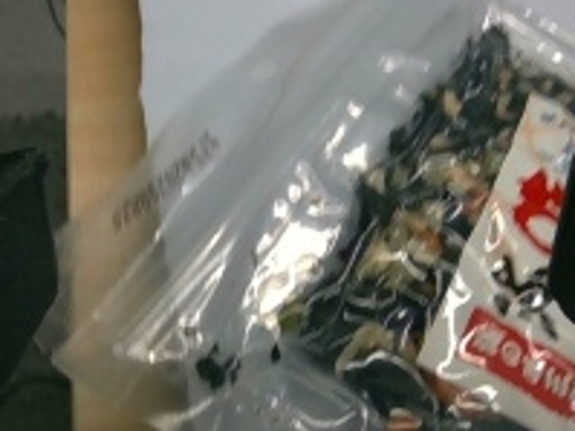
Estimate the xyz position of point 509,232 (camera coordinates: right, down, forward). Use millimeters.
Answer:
(54, 4, 153)

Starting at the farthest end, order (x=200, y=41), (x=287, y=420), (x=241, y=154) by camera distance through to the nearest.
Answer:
(x=200, y=41), (x=241, y=154), (x=287, y=420)

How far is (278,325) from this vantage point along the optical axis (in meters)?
0.14

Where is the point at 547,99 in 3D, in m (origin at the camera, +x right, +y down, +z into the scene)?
(0.076, -0.034, 0.186)

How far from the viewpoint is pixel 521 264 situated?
0.485 feet

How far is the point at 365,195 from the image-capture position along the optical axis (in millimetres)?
151

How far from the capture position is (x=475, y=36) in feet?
0.65

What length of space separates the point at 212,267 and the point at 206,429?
3.5cm

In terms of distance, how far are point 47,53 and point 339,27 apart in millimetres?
1048

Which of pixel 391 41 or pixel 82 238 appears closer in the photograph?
pixel 82 238

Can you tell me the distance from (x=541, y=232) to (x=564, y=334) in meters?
0.03

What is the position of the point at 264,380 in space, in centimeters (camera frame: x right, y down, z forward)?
(-0.5, 3.4, 12.8)

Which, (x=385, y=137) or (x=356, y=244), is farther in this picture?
(x=385, y=137)

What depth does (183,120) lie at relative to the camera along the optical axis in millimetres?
158

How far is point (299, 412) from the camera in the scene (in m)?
0.12

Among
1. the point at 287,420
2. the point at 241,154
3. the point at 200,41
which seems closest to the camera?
the point at 287,420

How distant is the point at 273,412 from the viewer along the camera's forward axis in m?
0.12

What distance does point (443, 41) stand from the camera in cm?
19.3

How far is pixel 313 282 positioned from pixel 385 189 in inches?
1.24

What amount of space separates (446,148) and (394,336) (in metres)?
0.06

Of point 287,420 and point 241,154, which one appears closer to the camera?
point 287,420

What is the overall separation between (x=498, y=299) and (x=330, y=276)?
1.49 inches

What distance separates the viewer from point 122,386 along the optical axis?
0.13m
